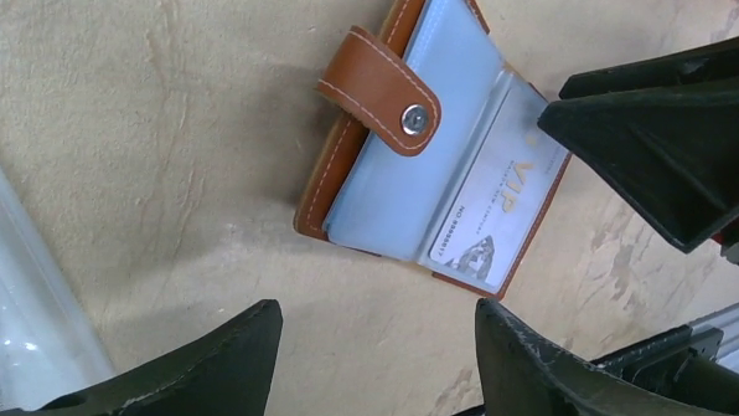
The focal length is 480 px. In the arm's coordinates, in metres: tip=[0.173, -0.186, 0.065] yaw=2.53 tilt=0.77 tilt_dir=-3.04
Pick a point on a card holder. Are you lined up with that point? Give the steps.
Card holder: at (448, 193)
Going straight down, the gripper lands at: (297, 252)
Error right in the image: about 0.065 m
Error up in the image: about 0.016 m
Image right, in the arm's axes = (cos(yaw), sin(yaw)) = (cos(2.53), sin(2.53)) = (-0.819, 0.574)
Image up, in the arm's axes = (-sin(yaw), cos(yaw)) = (-0.574, -0.819)
Move = error right * image right + error up * image up = 0.065 * (-0.819, 0.574) + 0.016 * (-0.574, -0.819) = (-0.062, 0.024) m
New position = tip + move = (0.173, -0.186) + (-0.062, 0.024) = (0.111, -0.162) m
Length of the move = sqrt((-0.062)^2 + 0.024^2) = 0.066 m
Lined up (within 0.02 m)? 0.066 >= 0.02, so no
